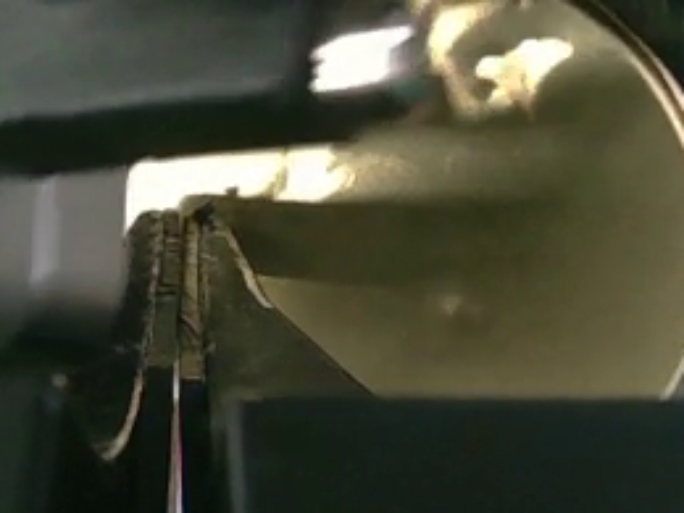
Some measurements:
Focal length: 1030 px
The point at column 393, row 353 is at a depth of 15 cm.
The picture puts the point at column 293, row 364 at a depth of 9 cm.
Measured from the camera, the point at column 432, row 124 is 14 cm away.
